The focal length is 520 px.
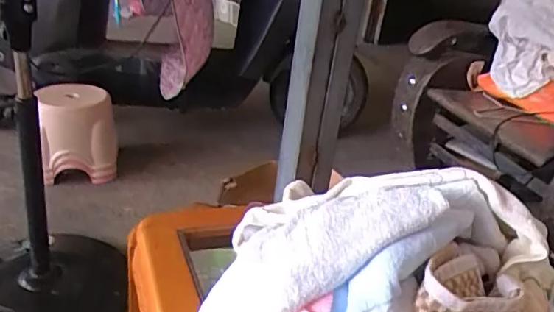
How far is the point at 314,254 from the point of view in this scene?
57.3 centimetres

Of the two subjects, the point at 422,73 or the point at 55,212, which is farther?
the point at 422,73

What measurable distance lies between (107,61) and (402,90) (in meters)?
1.017

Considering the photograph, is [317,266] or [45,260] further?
[45,260]

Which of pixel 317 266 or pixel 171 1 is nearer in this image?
pixel 317 266

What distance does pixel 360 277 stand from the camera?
1.851ft

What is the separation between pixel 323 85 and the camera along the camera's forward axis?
2.977 ft

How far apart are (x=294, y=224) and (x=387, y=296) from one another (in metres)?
0.141

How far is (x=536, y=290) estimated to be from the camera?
68.0cm

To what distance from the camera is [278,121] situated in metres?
2.113

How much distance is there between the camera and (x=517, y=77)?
1642 mm

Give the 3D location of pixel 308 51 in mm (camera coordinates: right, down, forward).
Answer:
(51, -171, 850)

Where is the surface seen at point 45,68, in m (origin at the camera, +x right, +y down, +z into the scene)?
(-0.815, -0.307, 1.837)

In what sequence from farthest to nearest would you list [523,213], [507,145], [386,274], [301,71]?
[507,145]
[301,71]
[523,213]
[386,274]

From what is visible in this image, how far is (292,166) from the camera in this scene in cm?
102.6

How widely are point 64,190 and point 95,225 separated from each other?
0.523 feet

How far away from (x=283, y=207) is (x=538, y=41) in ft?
4.098

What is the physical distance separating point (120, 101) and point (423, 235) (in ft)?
5.049

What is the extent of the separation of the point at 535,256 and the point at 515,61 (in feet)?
3.938

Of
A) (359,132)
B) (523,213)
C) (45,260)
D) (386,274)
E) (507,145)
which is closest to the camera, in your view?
(386,274)

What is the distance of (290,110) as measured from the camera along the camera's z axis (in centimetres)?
97.0

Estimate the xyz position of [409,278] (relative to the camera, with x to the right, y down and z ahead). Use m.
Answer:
(0.148, 0.137, 0.585)

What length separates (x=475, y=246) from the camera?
26.23 inches
